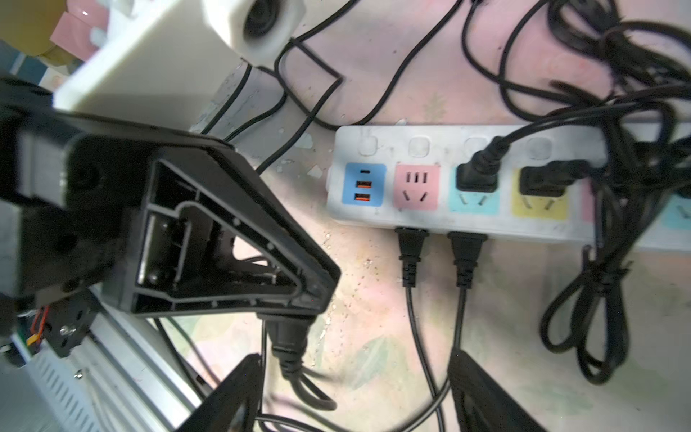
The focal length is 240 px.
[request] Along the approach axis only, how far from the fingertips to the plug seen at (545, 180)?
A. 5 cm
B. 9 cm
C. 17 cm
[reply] B
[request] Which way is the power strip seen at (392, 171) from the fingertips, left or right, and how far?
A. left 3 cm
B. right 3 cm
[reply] B
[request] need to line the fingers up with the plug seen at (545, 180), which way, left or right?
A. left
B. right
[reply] B
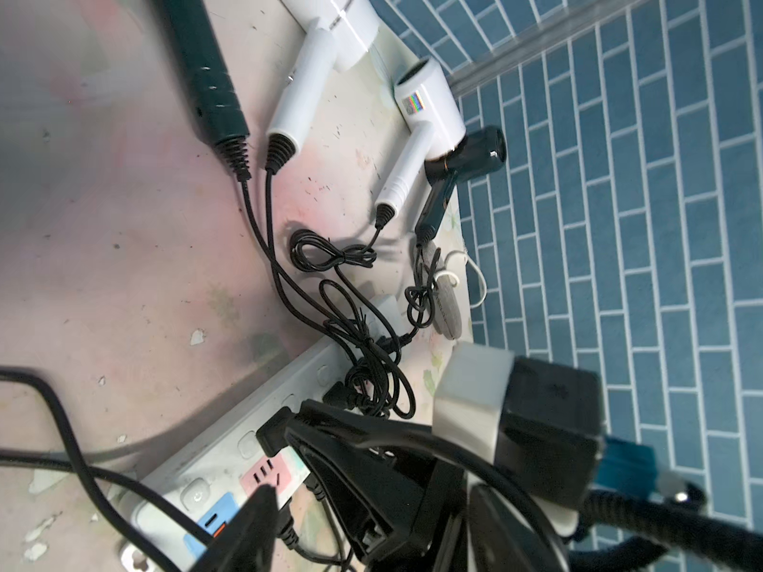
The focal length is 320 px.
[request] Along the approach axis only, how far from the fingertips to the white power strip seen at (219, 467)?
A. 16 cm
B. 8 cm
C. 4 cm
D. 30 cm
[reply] B
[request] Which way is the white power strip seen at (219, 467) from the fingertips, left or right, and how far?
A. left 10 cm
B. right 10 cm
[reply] A
